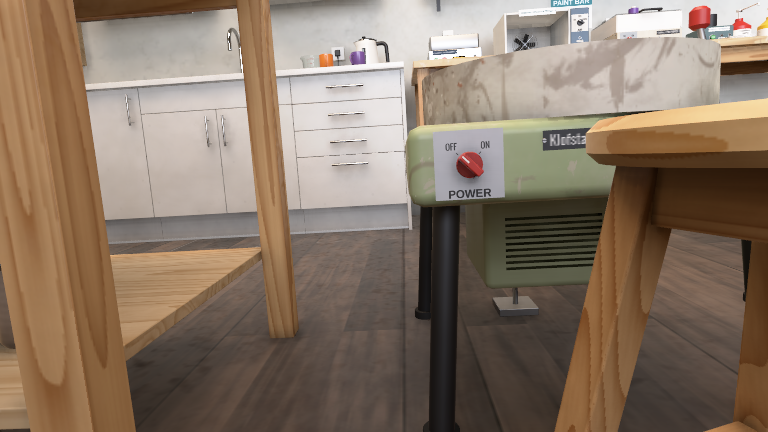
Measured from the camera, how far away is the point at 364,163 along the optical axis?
2490mm

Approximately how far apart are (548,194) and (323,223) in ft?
7.01

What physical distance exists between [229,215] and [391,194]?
3.158ft

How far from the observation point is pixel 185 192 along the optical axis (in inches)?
102.38

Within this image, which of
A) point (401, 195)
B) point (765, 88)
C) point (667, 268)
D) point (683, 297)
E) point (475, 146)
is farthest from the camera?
point (765, 88)

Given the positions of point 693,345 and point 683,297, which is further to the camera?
point 683,297

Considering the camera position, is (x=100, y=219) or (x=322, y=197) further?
(x=322, y=197)

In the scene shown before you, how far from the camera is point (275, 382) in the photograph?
0.91 metres

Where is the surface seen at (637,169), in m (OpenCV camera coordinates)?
(0.177, -0.032, 0.319)

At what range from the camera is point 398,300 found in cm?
136.0

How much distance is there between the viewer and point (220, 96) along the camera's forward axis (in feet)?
8.26

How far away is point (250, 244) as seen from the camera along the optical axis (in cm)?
242.7

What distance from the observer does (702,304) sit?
117.9 centimetres

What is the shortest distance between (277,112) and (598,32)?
7.663 feet

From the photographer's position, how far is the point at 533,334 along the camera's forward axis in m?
1.06

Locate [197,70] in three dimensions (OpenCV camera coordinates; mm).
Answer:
(-1264, -986, 3093)

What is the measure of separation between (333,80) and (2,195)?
7.254 feet

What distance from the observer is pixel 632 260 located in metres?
0.32

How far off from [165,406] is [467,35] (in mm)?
2408

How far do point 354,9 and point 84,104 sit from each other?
285.6cm

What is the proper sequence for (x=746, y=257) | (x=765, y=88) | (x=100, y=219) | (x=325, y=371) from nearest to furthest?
(x=100, y=219) → (x=746, y=257) → (x=325, y=371) → (x=765, y=88)

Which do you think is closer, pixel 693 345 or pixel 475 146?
pixel 475 146

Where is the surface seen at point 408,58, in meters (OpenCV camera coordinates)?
(0.162, -1.043, 3.023)
